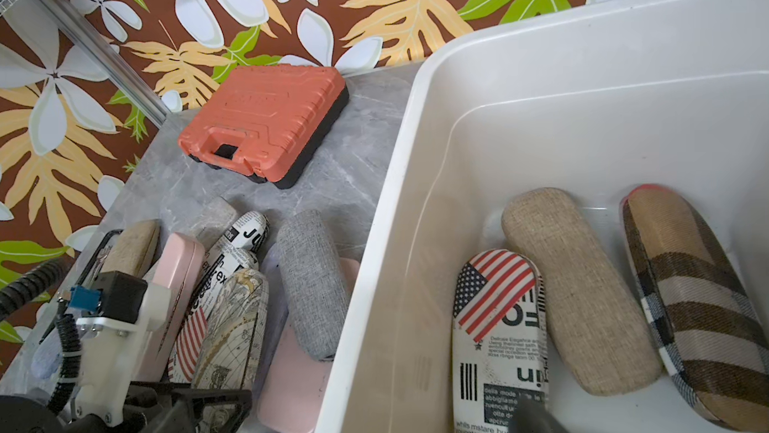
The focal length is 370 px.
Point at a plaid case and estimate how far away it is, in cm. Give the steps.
Location: (714, 348)
Edges: (653, 333), (744, 292)
Span in pixels = √((744 − 653)² + (333 − 292)²) = 100 px
Real span ≈ 6.3 cm
Distance from the camera = focal length × real span / span in pixels = 370 × 6.3 / 100 = 23.3 cm
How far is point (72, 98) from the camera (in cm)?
75.0
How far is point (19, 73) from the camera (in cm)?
67.5
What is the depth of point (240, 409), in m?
0.31
